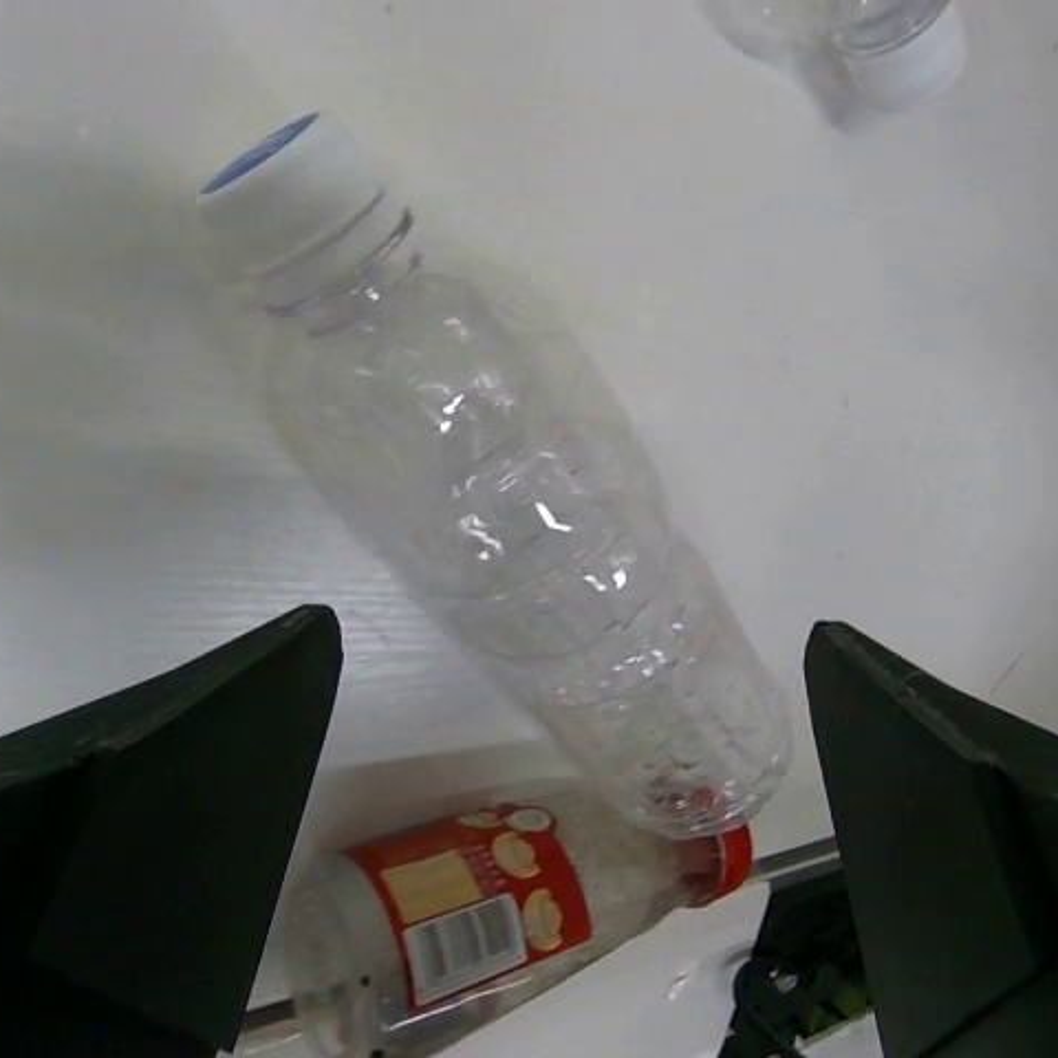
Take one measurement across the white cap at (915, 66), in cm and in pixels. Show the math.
Actual size ≈ 1.7 cm
Edges: (904, 43), (932, 98)
Apparent size = √((932 − 904)² + (98 − 43)²) = 62 px
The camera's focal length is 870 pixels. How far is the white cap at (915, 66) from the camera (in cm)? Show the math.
Distance from the camera = focal length × actual size / apparent size = 870 × 1.7 / 62 = 23.9 cm
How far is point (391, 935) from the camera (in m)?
0.205
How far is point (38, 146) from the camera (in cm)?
15.4
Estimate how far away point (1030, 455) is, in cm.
40.2
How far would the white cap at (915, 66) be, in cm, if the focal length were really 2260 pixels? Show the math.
Distance from the camera = focal length × actual size / apparent size = 2260 × 1.7 / 62 = 62.0 cm
